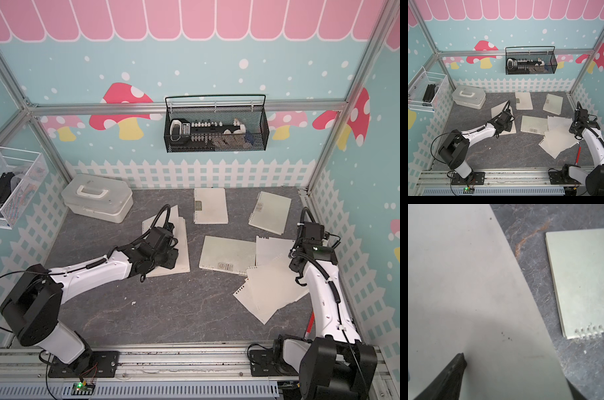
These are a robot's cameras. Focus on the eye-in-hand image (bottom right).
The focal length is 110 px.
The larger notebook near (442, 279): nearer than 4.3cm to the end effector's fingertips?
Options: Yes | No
No
